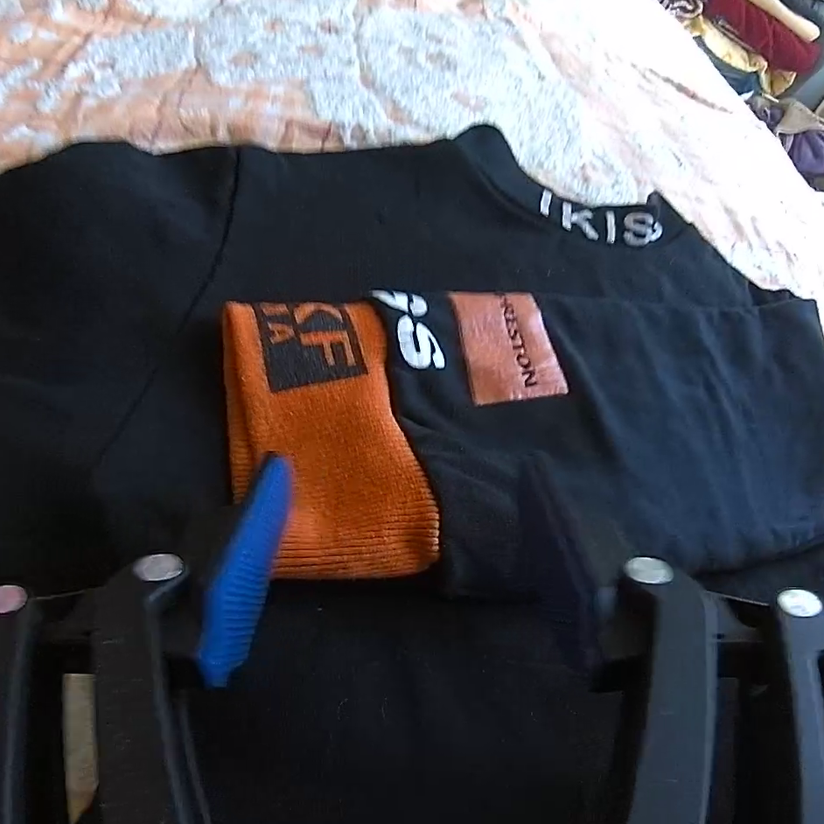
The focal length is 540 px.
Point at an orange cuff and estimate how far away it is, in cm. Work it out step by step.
Pixel: (331, 441)
Edge pixels: (228, 445), (404, 435)
Span in pixels = √((404 − 228)² + (445 − 435)²) = 176 px
Actual span ≈ 5.1 cm
Distance from the camera = focal length × actual span / span in pixels = 540 × 5.1 / 176 = 15.6 cm
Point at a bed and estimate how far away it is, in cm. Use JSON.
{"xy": [243, 33], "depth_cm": 29.9}
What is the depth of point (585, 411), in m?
0.198
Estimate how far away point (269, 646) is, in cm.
11.6
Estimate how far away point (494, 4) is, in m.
0.472
